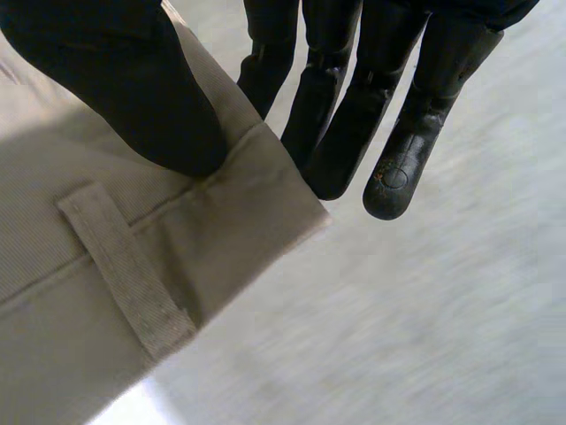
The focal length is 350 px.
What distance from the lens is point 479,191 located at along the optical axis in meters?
0.46

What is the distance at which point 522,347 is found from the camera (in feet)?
1.46

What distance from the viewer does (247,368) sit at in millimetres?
496

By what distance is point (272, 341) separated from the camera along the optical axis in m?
0.49

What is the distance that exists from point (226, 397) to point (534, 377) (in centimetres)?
41.1

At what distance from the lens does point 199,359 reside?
50.6 centimetres

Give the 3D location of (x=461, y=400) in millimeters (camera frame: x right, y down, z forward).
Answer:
(239, 252, 455)

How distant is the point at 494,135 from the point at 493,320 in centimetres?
24.3

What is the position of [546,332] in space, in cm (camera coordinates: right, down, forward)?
(34.1, 15.7, 44.0)

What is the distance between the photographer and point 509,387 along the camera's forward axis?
446 millimetres

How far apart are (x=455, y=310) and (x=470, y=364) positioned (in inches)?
2.87

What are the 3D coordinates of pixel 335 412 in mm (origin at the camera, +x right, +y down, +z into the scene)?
(77, 280, 478)

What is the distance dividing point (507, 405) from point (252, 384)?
0.34 m

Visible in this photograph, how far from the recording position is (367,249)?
0.47 meters

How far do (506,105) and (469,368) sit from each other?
350mm

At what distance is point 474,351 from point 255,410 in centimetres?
31.1

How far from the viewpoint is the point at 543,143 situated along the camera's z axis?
44.7cm

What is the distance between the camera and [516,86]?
45.4 centimetres
